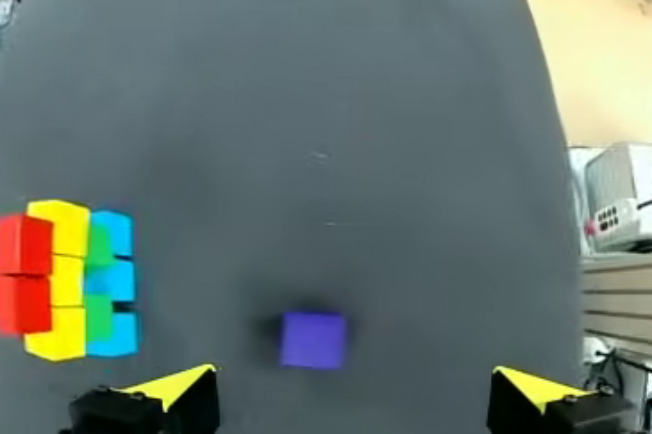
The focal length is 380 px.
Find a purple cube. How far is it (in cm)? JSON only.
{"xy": [313, 340], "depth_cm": 19.9}
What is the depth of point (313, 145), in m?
0.25
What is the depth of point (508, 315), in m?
0.22
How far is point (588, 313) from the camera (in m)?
0.60
